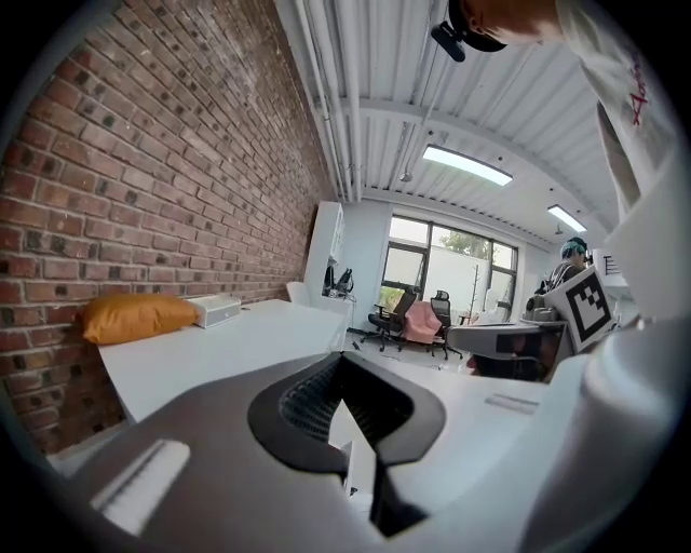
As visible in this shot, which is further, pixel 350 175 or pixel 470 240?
pixel 470 240

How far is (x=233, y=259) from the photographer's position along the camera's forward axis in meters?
0.813

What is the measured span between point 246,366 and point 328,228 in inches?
66.68

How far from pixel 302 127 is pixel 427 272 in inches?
129.27

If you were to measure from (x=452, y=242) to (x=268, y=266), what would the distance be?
12.451 feet

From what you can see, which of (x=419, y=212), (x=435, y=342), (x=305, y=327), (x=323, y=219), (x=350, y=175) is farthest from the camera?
(x=419, y=212)

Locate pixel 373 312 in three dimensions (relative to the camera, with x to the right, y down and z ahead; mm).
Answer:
(580, 726, 3079)

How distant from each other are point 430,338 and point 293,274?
2.376m

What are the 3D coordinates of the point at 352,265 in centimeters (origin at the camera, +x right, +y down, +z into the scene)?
(18.2, -19.5, 311.0)

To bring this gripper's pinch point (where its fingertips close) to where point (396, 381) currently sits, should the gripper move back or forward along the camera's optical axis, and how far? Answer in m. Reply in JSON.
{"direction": "back", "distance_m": 0.043}

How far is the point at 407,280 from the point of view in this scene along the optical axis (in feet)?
10.928

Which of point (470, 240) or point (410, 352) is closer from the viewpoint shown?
point (410, 352)

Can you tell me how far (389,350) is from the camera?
2.449 meters

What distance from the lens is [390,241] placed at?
3.360m

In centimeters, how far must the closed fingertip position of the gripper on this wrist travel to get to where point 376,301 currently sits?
307.9

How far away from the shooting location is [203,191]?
1.706ft

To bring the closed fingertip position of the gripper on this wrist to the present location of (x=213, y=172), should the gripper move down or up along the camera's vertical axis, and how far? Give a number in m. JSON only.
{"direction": "up", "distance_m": 0.507}

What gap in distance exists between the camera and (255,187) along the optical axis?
840mm

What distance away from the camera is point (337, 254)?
237.6 cm

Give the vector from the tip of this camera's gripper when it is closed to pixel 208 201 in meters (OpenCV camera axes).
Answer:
(-0.599, -0.380, 0.453)

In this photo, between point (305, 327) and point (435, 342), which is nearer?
point (305, 327)

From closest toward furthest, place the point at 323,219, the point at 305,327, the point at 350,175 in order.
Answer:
the point at 305,327
the point at 323,219
the point at 350,175

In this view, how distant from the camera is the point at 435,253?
3293 mm

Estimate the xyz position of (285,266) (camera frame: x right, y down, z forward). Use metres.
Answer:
(-0.542, -0.085, 1.488)

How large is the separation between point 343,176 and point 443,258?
268.8 cm

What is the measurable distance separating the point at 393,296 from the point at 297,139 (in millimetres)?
3077

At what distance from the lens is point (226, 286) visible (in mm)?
784
